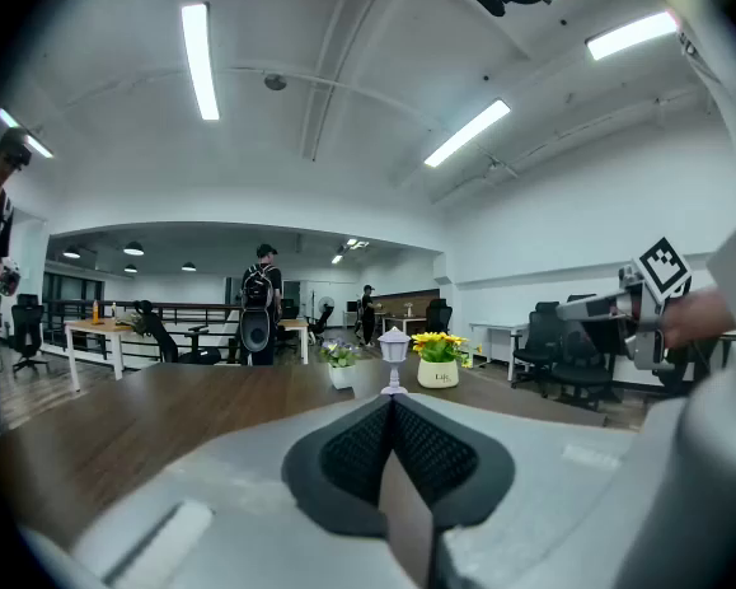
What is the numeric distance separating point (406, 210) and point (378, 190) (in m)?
0.629

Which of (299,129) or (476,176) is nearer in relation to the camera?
(299,129)

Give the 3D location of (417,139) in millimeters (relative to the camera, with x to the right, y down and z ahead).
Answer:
(677, -2268, 2283)

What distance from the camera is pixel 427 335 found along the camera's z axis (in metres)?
0.576

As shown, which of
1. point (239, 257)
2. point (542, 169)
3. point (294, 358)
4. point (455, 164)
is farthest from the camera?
point (239, 257)

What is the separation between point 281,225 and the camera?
262.5cm

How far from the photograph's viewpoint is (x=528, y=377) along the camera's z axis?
1.926 m

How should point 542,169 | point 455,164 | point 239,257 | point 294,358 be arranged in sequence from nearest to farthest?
point 542,169 → point 455,164 → point 294,358 → point 239,257

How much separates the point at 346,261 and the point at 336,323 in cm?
178.2

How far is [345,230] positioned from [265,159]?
1743 mm

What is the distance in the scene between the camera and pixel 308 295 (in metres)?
5.055

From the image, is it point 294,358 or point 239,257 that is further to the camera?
point 239,257

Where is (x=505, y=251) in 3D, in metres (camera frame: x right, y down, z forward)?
(2.115, -0.685, 2.508)

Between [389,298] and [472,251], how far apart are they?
9.376 ft

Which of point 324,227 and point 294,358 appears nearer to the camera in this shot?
point 324,227

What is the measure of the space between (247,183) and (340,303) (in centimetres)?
362.8

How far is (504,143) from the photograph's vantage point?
5.930ft

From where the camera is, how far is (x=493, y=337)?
9.241 ft

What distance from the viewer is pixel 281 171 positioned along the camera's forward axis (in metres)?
2.592

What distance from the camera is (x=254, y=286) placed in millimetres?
1946

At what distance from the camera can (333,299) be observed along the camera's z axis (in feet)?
17.289

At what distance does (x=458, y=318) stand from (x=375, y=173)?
312.5 cm

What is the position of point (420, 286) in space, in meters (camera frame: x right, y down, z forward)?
(1.220, -0.181, 4.373)
